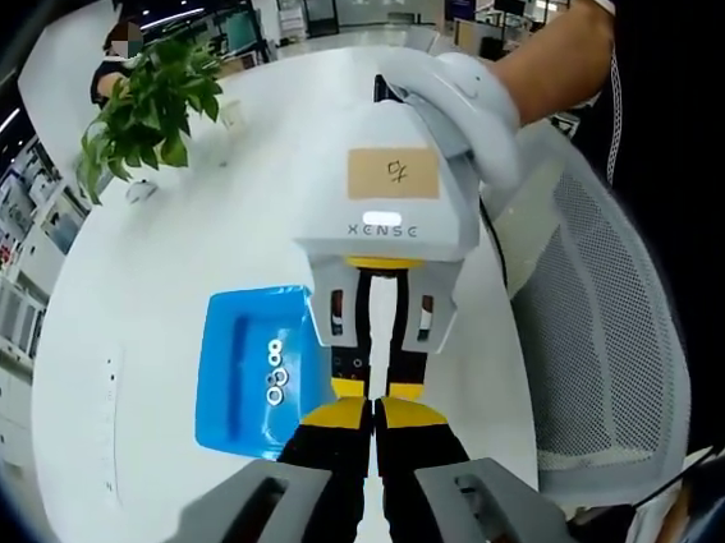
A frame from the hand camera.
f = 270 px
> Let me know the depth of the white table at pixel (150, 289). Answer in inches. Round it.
It's 14in away.
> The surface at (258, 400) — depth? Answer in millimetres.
Looks like 254mm.
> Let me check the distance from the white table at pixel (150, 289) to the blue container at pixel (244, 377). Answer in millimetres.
Close to 259mm.
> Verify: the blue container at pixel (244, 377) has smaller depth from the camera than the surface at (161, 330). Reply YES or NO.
YES
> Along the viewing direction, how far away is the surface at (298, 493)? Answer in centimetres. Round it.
4cm or so.
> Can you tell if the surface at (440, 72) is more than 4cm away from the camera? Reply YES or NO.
YES
